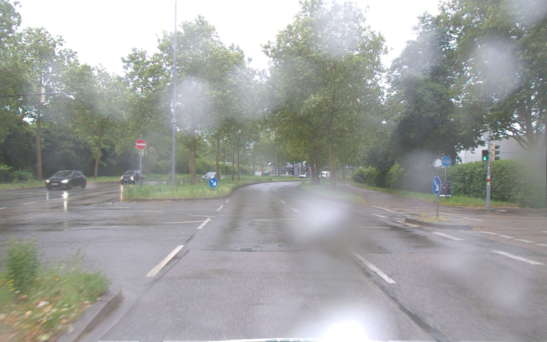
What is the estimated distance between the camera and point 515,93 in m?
28.1

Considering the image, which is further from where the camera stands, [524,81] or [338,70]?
[338,70]

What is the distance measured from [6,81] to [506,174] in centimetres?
3188

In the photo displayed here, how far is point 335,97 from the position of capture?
1366 inches

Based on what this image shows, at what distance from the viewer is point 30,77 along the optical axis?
3287cm

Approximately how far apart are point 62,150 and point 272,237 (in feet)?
164

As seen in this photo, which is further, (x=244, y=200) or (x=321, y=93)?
(x=321, y=93)

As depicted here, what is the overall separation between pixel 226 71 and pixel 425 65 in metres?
17.6

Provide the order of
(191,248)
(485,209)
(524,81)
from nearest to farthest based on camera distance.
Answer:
1. (191,248)
2. (485,209)
3. (524,81)

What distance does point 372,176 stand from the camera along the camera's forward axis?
67097mm

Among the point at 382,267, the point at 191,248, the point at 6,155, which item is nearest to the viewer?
the point at 382,267

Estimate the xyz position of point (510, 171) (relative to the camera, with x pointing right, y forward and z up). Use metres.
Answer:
(12.76, 25.25, -0.17)

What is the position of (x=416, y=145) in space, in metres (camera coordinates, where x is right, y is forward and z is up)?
(11.55, 38.38, 1.83)

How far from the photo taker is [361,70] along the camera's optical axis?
3729 cm

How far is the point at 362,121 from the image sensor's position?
34.7 metres

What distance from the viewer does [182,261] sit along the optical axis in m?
7.70

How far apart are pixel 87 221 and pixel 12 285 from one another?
935 cm

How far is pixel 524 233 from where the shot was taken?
12.9 meters

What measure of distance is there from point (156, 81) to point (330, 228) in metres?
28.6

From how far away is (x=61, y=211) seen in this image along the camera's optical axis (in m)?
18.3

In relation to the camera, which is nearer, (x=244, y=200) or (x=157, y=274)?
(x=157, y=274)

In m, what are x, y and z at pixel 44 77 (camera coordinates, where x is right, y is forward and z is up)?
(-21.20, 41.73, 7.87)

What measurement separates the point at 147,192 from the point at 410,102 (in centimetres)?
2238
